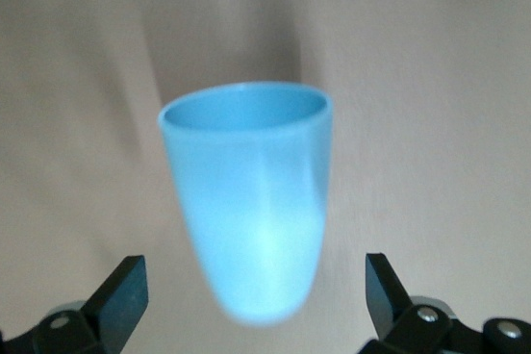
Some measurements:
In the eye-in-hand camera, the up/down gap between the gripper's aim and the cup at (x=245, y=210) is 2.9 centimetres up.
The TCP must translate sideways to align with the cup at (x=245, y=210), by 0.3 centimetres left.
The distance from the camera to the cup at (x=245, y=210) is 14.4 centimetres.
